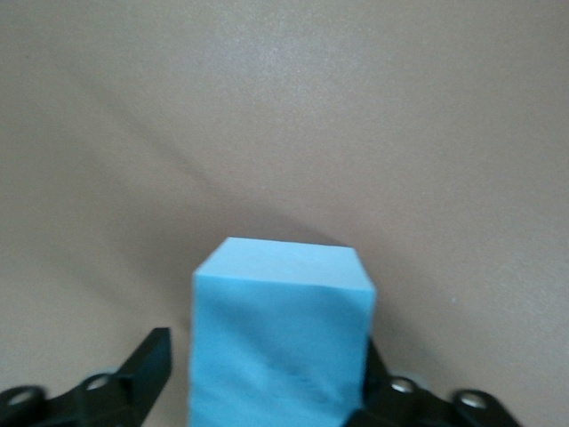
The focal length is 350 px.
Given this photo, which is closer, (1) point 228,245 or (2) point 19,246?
(1) point 228,245

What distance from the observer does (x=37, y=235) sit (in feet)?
0.565

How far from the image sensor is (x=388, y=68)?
0.158m

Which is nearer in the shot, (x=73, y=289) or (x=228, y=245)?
(x=228, y=245)

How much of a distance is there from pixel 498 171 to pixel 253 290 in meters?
0.130

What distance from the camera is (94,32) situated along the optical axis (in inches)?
6.25

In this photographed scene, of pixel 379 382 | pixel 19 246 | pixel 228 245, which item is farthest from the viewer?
pixel 19 246

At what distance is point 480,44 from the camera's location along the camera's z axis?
15.5 cm

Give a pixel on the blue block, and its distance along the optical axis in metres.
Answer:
(280, 342), 0.114 metres

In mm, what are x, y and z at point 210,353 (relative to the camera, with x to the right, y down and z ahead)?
(-26, 47, 116)

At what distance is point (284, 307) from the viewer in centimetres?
11.3

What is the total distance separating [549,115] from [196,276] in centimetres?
17.2

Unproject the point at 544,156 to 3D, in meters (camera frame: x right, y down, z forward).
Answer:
(0.122, -0.028, 0.161)

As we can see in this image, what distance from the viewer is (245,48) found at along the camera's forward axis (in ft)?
0.521

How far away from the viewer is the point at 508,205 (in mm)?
164

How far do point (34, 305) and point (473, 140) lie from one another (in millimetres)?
235

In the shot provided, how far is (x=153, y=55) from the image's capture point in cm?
15.9

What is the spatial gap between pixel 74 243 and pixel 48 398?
0.289 ft
